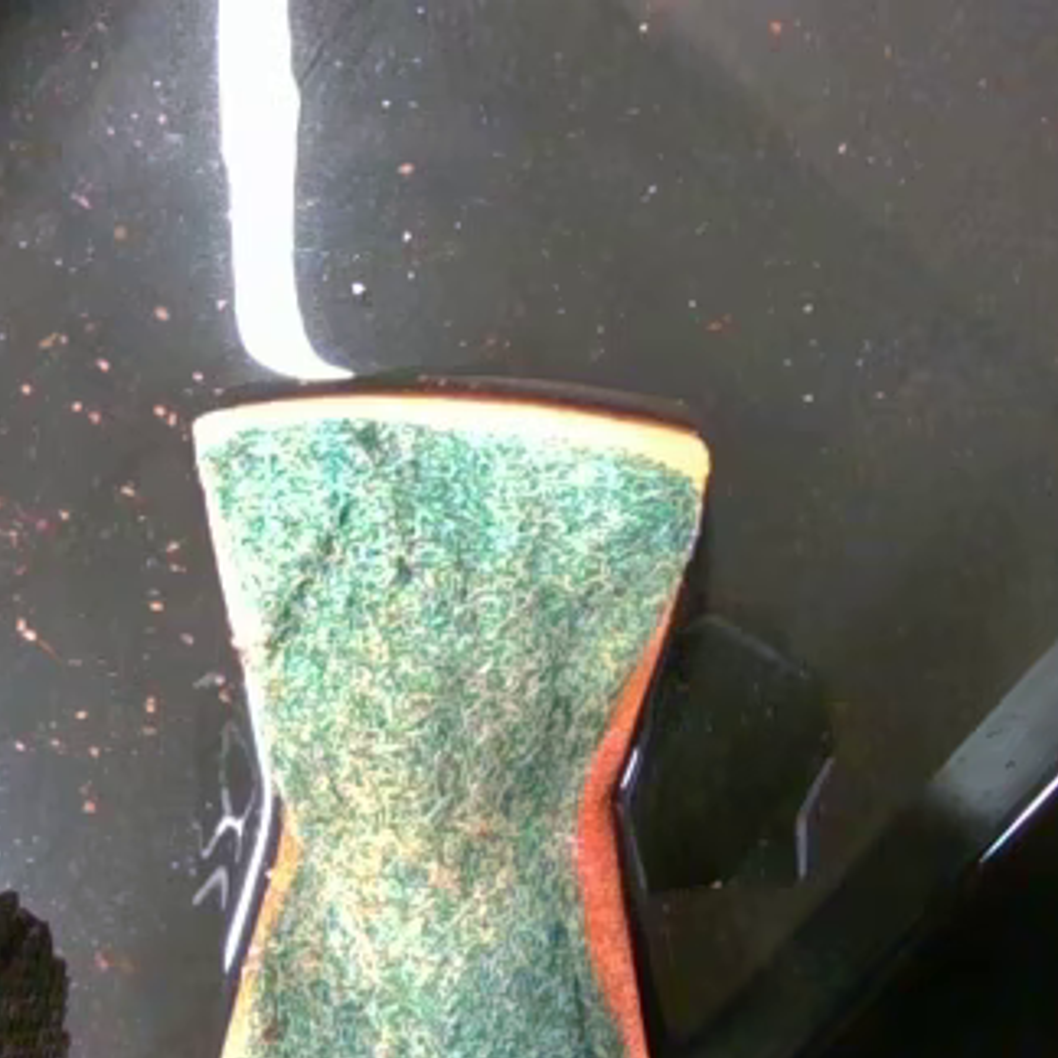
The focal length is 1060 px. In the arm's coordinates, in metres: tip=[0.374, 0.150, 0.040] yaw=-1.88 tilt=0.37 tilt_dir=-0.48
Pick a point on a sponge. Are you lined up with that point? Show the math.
Sponge: pixel (393, 1023)
Going straight down, the gripper lands at: (562, 856)
Gap right in the image ~ -0.019 m
Gap up in the image ~ -0.017 m
Image right, in the arm's axes = (cos(yaw), sin(yaw)) = (cos(-1.88), sin(-1.88)) = (-0.304, -0.953)
Image up, in the arm's axes = (-sin(yaw), cos(yaw)) = (0.953, -0.304)
Move = gap right * image right + gap up * image up = -0.019 * (-0.304, -0.953) + (-0.017) * (0.953, -0.304) = (-0.010, 0.023) m
Target = tip + move = (0.374, 0.150) + (-0.010, 0.023) = (0.364, 0.173) m
Length of the move = sqrt((-0.010)**2 + 0.023**2) = 0.025 m
Lined up (within 0.02 m)? 0.025 >= 0.02, so no
